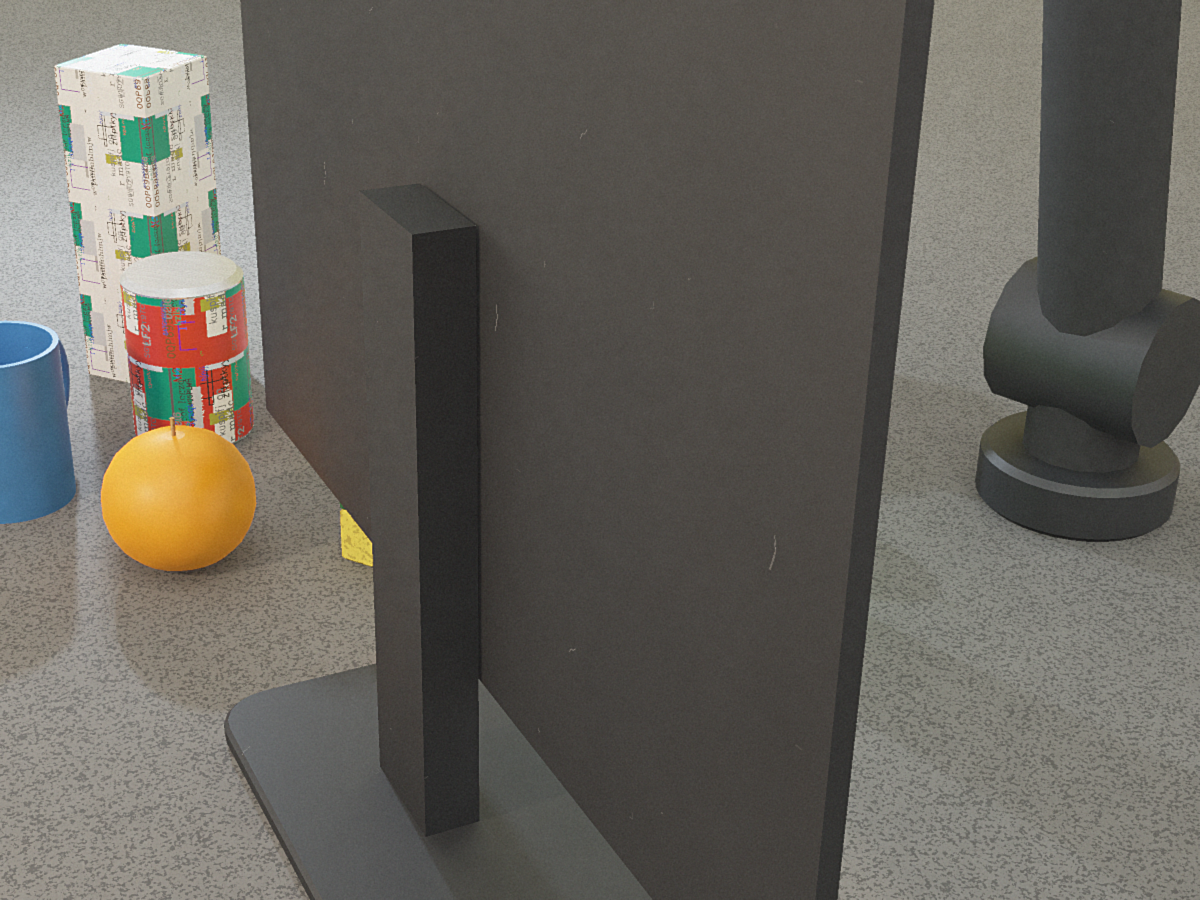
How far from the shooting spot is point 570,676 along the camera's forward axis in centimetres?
64.3

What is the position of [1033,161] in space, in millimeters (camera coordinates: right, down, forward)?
(421, -280, 1711)

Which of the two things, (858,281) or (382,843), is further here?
(382,843)

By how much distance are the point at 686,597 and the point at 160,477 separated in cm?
45.7

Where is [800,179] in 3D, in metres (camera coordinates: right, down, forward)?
(0.051, -0.069, 0.446)

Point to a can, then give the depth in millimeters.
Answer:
(188, 343), 1057 millimeters

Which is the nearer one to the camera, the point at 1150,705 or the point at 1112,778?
the point at 1112,778

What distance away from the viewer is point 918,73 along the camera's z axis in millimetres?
404

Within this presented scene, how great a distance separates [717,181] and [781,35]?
53 millimetres

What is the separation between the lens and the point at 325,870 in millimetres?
729

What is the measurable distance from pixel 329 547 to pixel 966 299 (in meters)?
0.60

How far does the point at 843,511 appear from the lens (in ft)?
1.50

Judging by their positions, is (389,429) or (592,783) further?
(389,429)

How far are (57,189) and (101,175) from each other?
1.521ft

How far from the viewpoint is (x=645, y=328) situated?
1.767ft

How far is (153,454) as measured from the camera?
3.053 ft

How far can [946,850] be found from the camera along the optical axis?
30.20 inches

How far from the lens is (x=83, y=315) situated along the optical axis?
3.870 feet

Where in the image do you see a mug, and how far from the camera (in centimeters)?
(33,423), 99.2 centimeters
